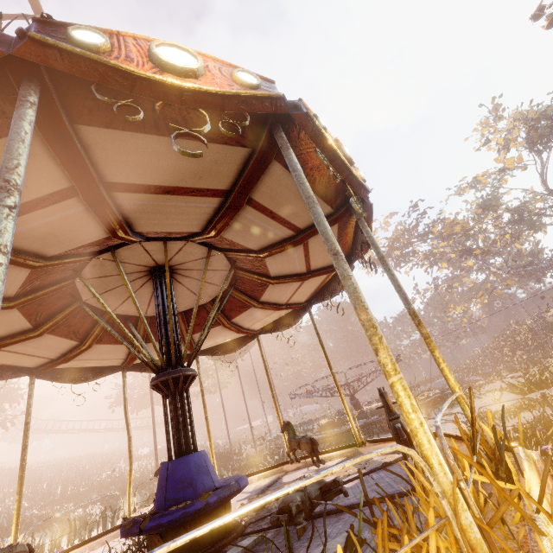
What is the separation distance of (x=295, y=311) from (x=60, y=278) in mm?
5366

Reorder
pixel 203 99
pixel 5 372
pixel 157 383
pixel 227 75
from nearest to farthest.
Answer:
pixel 203 99, pixel 227 75, pixel 157 383, pixel 5 372

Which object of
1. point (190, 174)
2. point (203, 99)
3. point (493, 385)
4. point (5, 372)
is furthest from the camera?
point (493, 385)

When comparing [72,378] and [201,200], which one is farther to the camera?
[72,378]

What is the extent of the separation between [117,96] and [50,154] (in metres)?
0.77

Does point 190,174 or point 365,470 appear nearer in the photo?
point 190,174

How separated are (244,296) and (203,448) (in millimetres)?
46238

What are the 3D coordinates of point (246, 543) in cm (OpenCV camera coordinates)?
(-32, 284, 293)

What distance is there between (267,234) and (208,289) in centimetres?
258

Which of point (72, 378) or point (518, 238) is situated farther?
point (518, 238)

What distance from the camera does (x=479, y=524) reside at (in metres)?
1.34

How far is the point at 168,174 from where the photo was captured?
2.81 m

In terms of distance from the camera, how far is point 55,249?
3.26m

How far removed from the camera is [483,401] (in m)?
15.6

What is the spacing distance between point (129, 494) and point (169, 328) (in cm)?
474

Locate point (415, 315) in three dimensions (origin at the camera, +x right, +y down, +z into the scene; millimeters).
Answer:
(1685, 478, 3359)

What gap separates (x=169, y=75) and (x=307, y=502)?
362 centimetres

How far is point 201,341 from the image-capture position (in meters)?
4.96

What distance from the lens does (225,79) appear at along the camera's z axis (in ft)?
7.45

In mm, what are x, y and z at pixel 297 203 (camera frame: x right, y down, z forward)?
(288, -995, 3768)

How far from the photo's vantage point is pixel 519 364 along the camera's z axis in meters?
33.2

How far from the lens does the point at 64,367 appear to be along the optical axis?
6625 millimetres

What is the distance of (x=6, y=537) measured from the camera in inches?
532
